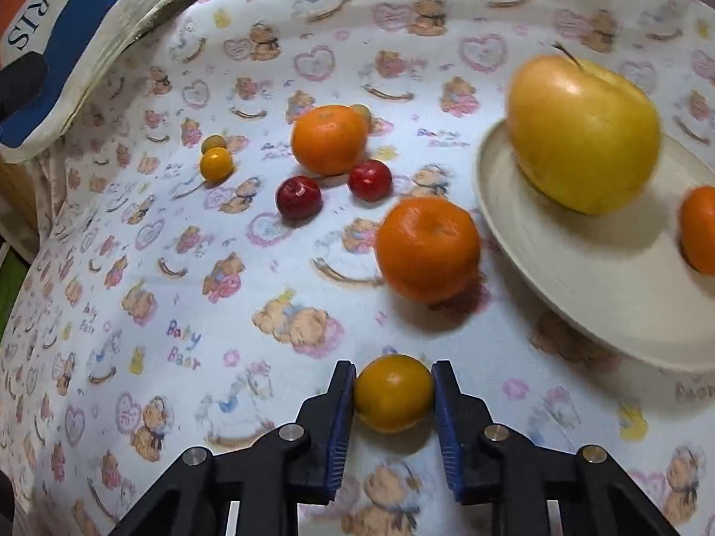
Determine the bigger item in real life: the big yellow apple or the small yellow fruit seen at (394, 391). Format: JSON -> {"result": "big yellow apple"}
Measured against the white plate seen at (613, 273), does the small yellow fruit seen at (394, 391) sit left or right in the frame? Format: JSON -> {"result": "left"}
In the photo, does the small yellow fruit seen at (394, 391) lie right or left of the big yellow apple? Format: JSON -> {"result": "left"}
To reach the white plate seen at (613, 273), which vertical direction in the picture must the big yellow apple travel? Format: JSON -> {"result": "down"}
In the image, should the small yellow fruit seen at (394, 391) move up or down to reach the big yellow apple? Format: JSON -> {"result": "up"}
